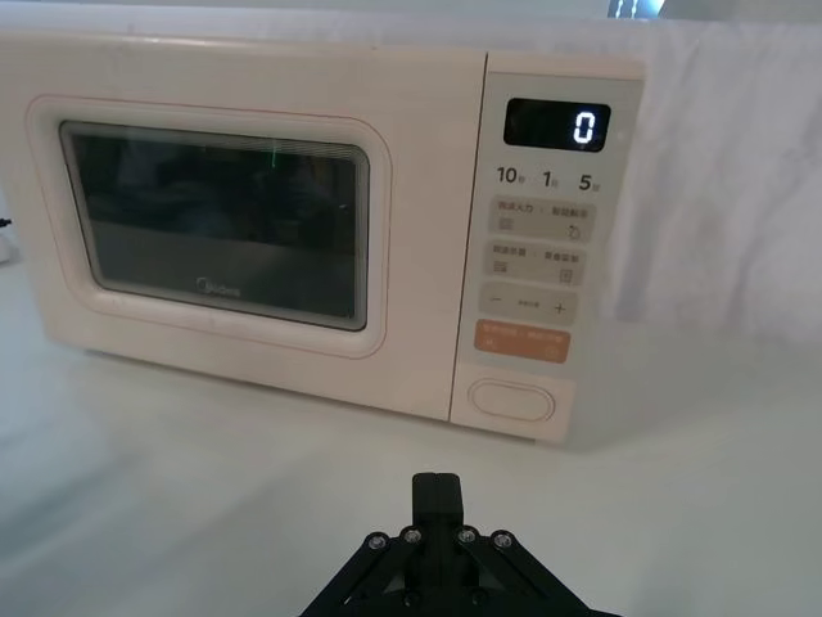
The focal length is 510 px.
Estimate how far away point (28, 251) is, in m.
0.389
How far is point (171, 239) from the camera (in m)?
0.359
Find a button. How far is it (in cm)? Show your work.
Location: (504, 399)
Endpoints: (468, 393), (553, 407)
Apparent size = √((553 − 468)² + (407 − 393)²) = 86 px
Physical size ≈ 5.6 cm
Depth = focal length × physical size / apparent size = 510 × 5.6 / 86 = 33.2 cm
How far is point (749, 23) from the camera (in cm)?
48.9
